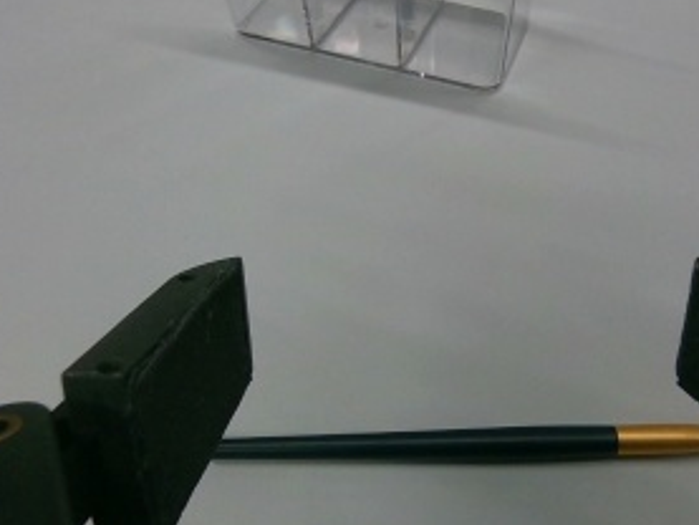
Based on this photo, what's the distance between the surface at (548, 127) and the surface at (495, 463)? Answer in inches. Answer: 5.1 inches
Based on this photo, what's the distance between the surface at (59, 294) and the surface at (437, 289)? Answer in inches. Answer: 4.7 inches
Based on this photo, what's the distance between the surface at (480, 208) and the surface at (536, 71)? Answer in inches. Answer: 3.2 inches
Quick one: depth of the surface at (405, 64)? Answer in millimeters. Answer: 226 millimeters
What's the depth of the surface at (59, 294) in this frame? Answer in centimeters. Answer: 18.3 centimeters
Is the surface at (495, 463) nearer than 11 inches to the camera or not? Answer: yes
